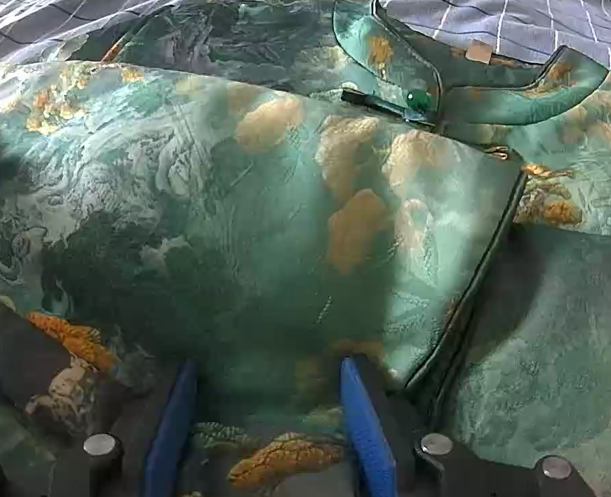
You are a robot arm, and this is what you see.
Q: What depth does the camera see the point at (331, 120) at, in cm? Return JSON.
A: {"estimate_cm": 12.9}
Q: From the camera, how far is the large green brocade garment at (274, 220), in cm? Return JSON.
A: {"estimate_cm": 12.0}
Q: Estimate depth: the point at (185, 200). Measure in cm. Return JSON.
A: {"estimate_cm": 12.4}
